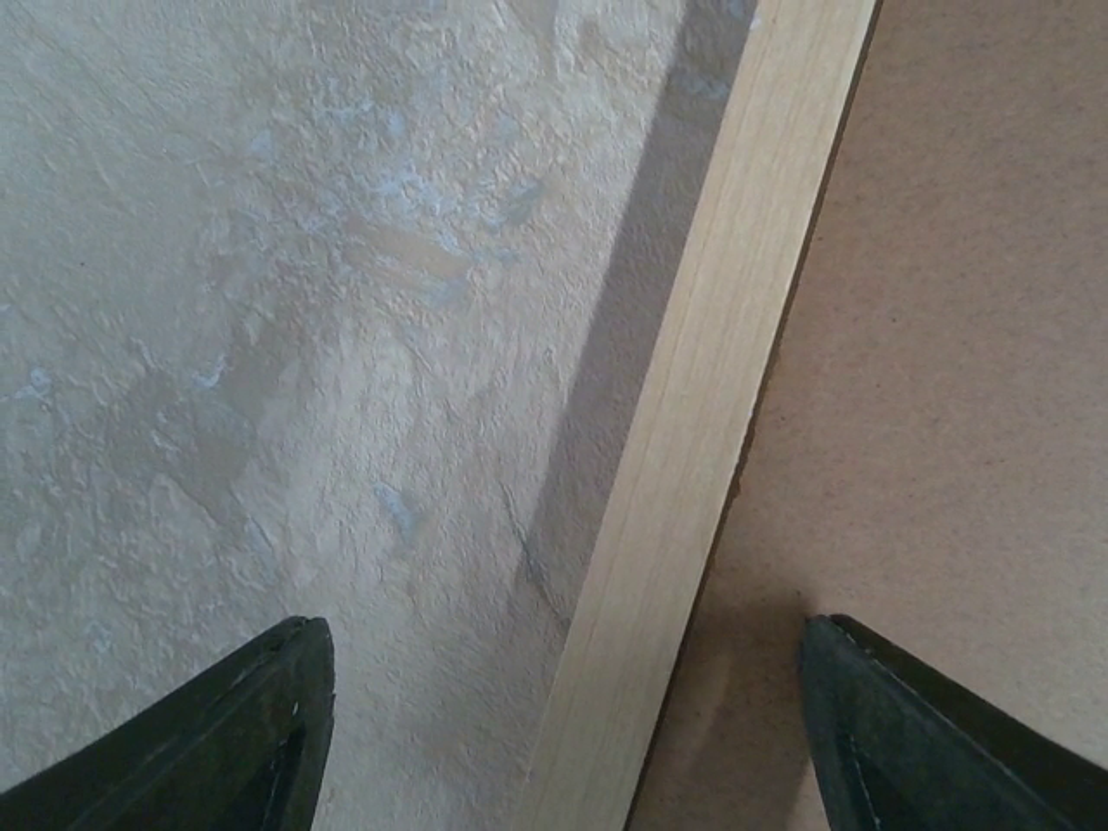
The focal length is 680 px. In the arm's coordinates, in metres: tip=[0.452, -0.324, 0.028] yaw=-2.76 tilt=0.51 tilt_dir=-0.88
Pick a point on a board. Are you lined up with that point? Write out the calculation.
Board: at (953, 347)
Where the gripper would land: (570, 648)
Gap right in the image ≈ 0.056 m
Gap up in the image ≈ 0.044 m
Image right, in the arm's axes = (cos(yaw), sin(yaw)) = (cos(-2.76), sin(-2.76)) = (-0.928, -0.372)
Image up, in the arm's axes = (-sin(yaw), cos(yaw)) = (0.372, -0.928)
Move = gap right * image right + gap up * image up = 0.056 * (-0.928, -0.372) + 0.044 * (0.372, -0.928) = (-0.036, -0.062) m
New position = tip + move = (0.452, -0.324) + (-0.036, -0.062) = (0.416, -0.386) m
Length of the move = sqrt((-0.036)^2 + (-0.062)^2) = 0.072 m
Lined up (within 0.02 m)? 0.072 >= 0.02, so no
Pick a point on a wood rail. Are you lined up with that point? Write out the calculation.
Wood rail: at (693, 433)
Where the gripper would land: (570, 648)
Gap right in the image ≈ 0.018 m
Gap up in the image ≈ 0.032 m
Image right, in the arm's axes = (cos(yaw), sin(yaw)) = (cos(-2.76), sin(-2.76)) = (-0.928, -0.372)
Image up, in the arm's axes = (-sin(yaw), cos(yaw)) = (0.372, -0.928)
Move = gap right * image right + gap up * image up = 0.018 * (-0.928, -0.372) + 0.032 * (0.372, -0.928) = (-0.005, -0.036) m
New position = tip + move = (0.452, -0.324) + (-0.005, -0.036) = (0.447, -0.360) m
Length of the move = sqrt((-0.005)^2 + (-0.036)^2) = 0.036 m
Lined up (within 0.02 m)? 0.036 >= 0.02, so no
